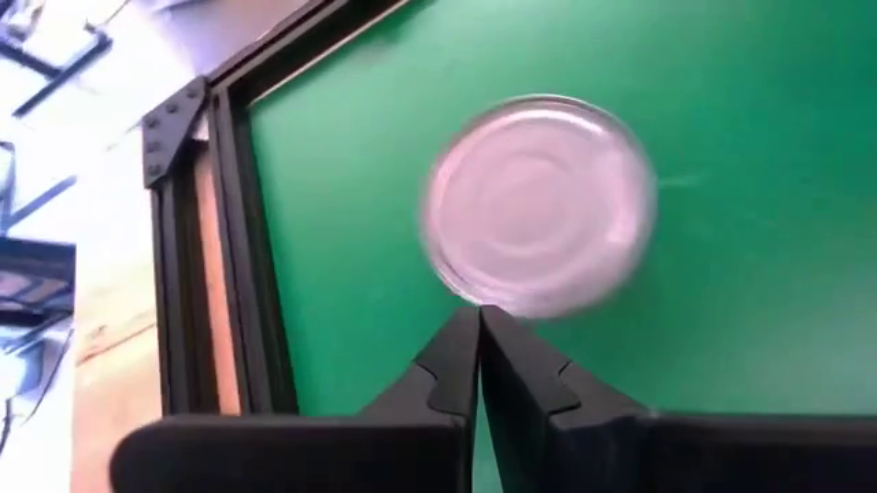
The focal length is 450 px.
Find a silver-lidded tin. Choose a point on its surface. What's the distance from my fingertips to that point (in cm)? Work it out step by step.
Where the fingertips would meet: pixel (483, 329), depth ≈ 11.0 cm
Silver-lidded tin: pixel (537, 218), depth ≈ 16.7 cm
Ahead = object depth - fingertip depth = 16.7 - 11.0 = 5.7 cm
Right of the fingertips ≈ 2.6 cm
Down from the fingertips ≈ -3.2 cm
Total distance = sqrt(ahead^2 + right^2 + down^2) = sqrt(5.7^2 + 2.6^2 + (-3.2)^2) = 7.0 cm
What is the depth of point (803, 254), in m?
0.157
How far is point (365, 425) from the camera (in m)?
0.035
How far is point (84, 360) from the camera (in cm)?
32.4
